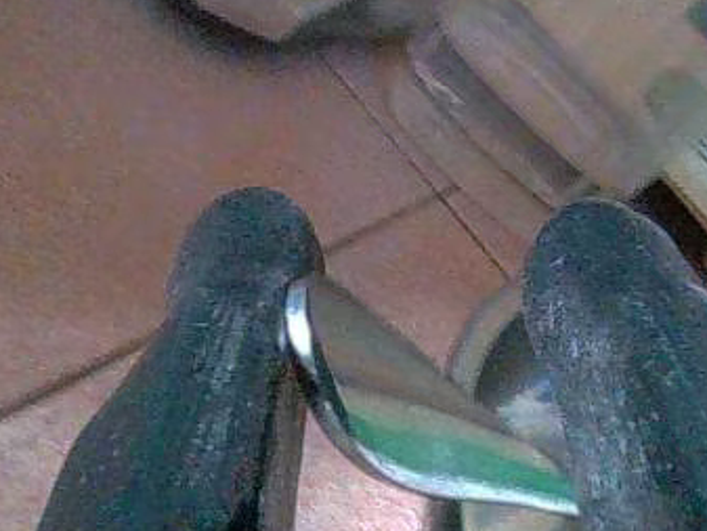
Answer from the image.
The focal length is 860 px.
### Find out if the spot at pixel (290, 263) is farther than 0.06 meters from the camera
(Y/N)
Y

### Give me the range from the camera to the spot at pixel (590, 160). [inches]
Roughly 10.1 inches.

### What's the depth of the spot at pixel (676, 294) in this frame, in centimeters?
Close to 7.7 centimeters.

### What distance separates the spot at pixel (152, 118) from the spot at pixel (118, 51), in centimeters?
Roughly 2.0 centimeters in a straight line.

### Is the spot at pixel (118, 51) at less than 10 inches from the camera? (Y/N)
Y

